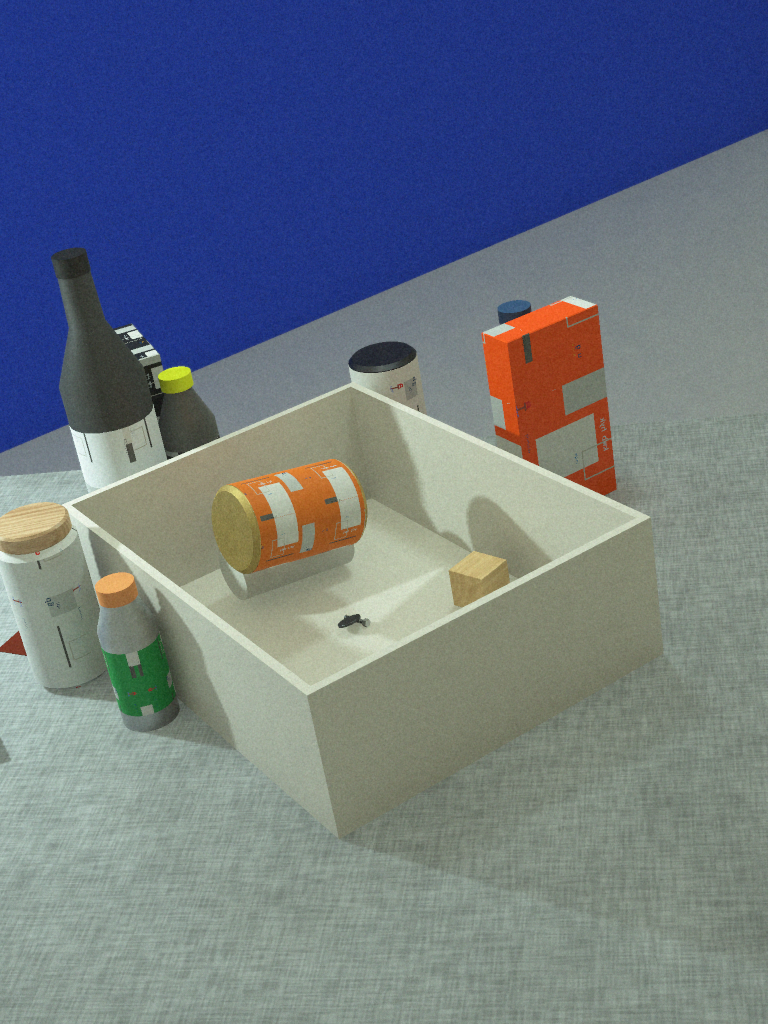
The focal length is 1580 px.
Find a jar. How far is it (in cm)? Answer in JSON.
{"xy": [51, 595], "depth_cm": 125.2}
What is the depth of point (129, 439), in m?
1.382
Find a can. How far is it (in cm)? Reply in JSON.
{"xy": [288, 515], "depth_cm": 125.9}
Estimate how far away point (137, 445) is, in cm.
138.9
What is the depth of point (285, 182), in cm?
416.6
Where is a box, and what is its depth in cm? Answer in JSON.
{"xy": [553, 392], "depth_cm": 136.8}
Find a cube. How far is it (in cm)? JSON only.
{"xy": [477, 577], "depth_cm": 127.9}
